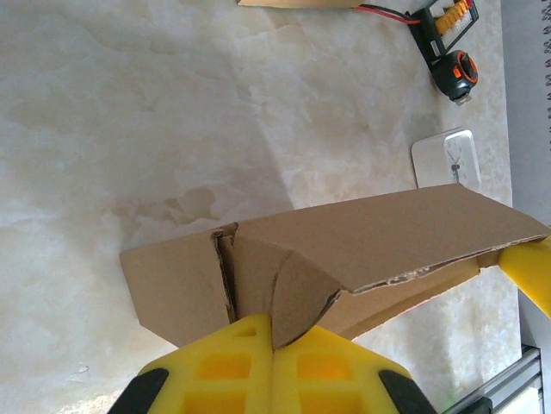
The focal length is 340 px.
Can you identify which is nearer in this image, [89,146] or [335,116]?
[89,146]

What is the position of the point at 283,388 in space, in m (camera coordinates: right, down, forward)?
(0.002, 0.031, 0.058)

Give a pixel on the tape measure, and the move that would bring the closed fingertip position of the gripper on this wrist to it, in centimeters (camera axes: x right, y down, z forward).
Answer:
(455, 72), offset (23.4, -20.7, 32.9)

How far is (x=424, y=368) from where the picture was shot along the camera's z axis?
1.373 feet

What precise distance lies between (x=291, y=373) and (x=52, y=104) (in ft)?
0.73

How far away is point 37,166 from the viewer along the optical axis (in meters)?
0.20

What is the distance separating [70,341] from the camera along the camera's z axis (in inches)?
8.21

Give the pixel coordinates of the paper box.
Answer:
[344, 250]

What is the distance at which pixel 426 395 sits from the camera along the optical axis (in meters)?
0.42

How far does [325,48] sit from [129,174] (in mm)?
236

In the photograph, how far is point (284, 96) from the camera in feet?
1.02

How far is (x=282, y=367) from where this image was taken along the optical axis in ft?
0.21

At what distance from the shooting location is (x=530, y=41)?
24.59 inches

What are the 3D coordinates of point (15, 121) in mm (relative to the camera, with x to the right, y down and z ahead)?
(-150, -52, 197)

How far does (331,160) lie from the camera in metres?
0.34

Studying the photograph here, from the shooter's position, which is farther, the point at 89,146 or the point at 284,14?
the point at 284,14

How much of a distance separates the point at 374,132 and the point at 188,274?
0.31m

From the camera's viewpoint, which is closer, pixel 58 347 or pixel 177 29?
pixel 58 347

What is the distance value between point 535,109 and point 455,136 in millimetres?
349
